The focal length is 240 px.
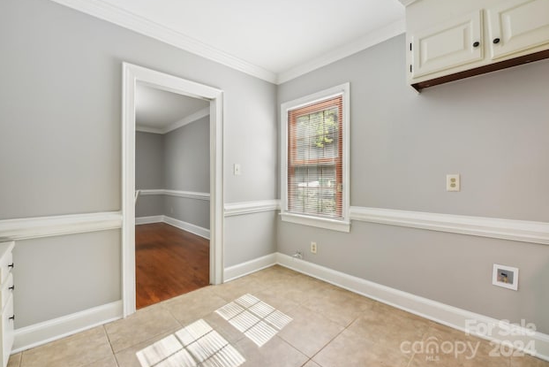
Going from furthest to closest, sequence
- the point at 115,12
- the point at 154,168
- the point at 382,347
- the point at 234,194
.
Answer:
the point at 154,168 → the point at 234,194 → the point at 115,12 → the point at 382,347

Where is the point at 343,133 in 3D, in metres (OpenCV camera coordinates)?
(0.73, -0.52, 2.54)

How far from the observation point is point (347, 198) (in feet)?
8.24

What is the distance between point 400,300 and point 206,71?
294 cm

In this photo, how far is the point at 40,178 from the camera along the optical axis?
1.70m

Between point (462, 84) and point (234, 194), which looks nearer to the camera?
point (462, 84)

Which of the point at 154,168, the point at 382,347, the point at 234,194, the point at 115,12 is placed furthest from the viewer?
the point at 154,168

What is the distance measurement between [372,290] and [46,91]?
3.15 meters

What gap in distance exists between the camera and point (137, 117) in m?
5.25

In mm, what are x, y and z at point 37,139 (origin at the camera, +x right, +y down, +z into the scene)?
(-1668, -311, 1691)

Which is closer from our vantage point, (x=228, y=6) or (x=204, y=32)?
(x=228, y=6)

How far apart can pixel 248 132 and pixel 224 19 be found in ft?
3.87

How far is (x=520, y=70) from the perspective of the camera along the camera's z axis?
1.61 metres

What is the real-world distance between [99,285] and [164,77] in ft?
6.17

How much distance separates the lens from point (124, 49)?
2.06 metres

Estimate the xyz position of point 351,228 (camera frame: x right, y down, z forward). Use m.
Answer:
(0.80, 0.47, 2.51)

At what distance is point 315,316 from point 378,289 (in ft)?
2.28

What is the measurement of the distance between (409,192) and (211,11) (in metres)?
2.28

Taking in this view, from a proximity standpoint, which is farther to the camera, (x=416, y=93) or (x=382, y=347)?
(x=416, y=93)

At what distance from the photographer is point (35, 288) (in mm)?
1705

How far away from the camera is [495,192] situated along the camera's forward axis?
1716 mm

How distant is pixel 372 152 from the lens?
235cm

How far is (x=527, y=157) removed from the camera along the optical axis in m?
1.60
